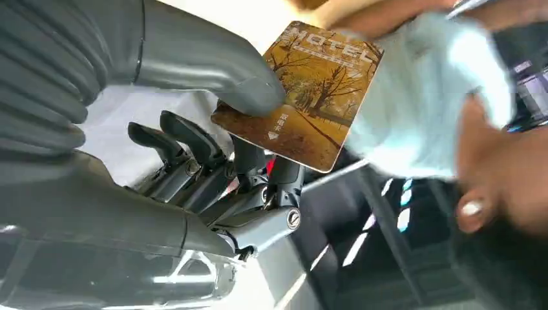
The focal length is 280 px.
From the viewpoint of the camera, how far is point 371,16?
1.781ft

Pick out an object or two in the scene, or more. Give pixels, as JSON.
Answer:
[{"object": "card", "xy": [304, 97]}]

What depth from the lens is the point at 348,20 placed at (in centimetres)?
55.8
